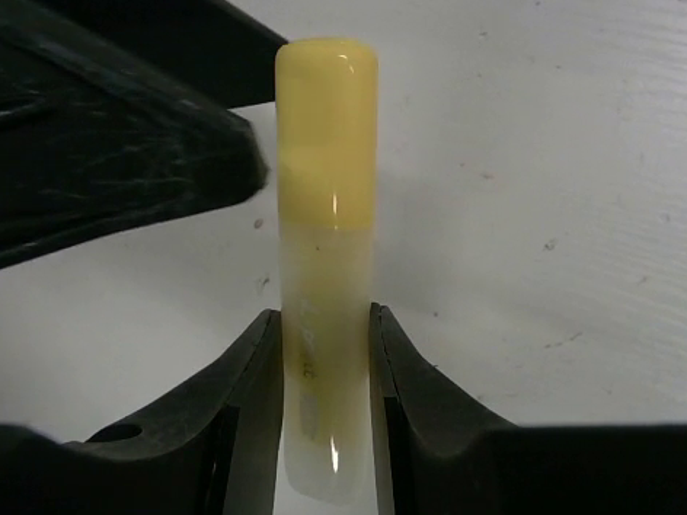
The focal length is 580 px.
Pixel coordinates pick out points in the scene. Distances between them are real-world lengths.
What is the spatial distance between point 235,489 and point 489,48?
0.185 m

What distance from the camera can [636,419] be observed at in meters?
0.195

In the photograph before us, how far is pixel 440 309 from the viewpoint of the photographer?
22.7cm

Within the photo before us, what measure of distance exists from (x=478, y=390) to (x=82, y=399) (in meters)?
0.235

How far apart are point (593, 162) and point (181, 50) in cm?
13.9

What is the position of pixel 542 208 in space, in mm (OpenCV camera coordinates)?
(72, -18, 206)

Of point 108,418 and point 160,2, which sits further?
point 108,418

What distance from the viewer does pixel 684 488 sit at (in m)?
0.031

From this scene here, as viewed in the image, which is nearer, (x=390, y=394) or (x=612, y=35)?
(x=390, y=394)

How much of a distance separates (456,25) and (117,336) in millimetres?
236

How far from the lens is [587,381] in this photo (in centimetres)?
20.2

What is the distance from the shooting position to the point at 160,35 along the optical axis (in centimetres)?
14.5

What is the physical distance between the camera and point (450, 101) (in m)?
0.220

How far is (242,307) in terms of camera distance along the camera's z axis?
0.275 m

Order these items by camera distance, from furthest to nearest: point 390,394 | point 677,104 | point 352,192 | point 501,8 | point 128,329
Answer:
1. point 128,329
2. point 501,8
3. point 677,104
4. point 352,192
5. point 390,394

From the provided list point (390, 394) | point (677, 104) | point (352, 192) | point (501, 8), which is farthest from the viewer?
point (501, 8)

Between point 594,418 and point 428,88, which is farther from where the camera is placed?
point 428,88

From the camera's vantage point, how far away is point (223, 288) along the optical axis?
28.0 centimetres

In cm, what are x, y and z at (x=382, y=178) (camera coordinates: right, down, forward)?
(1.6, -3.3, 23.6)

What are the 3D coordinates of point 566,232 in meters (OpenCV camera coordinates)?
(0.079, -0.009, 0.203)

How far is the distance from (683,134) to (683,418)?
0.306 ft

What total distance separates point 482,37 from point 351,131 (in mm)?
117

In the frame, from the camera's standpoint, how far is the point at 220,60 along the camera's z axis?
0.486ft
